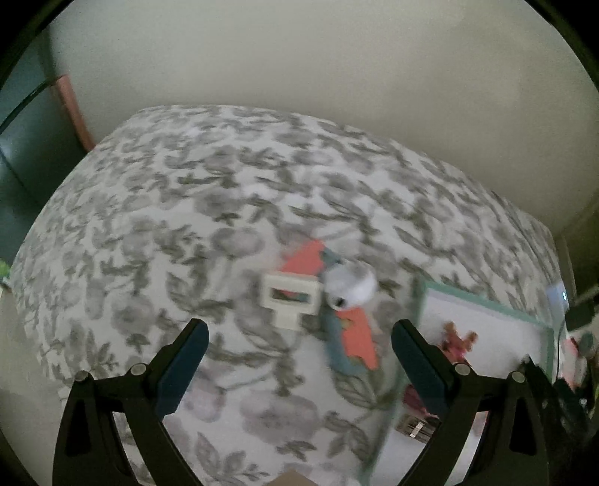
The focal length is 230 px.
Looking at this photo, what's the depth of the spot at [229, 134]?
A: 84.6 centimetres B: 39.2 centimetres

B

The spot at [333, 373] closer than 10 centimetres to the lens?
A: Yes B: No

B

distance from the spot at [333, 373] to the spot at [216, 424]?
A: 13.0 centimetres B: 6.2 centimetres

A

Give me the depth of the spot at [258, 140].
A: 37.7 centimetres B: 24.3 centimetres

A

what is distance of the spot at [216, 424] to the camera
A: 28.0 centimetres B: 17.3 centimetres

B

Length of the straight line joining the spot at [419, 143] and the spot at [334, 91]?
A: 46.2 centimetres B: 21.2 centimetres

B

What is the depth value of the spot at [334, 91]?
A: 38.7 centimetres B: 55.6 centimetres C: 79.9 centimetres D: 114.9 centimetres

A

The spot at [229, 134] and the spot at [453, 166]: distance?
A: 190.5 centimetres B: 45.8 centimetres C: 118.4 centimetres D: 73.6 centimetres

B

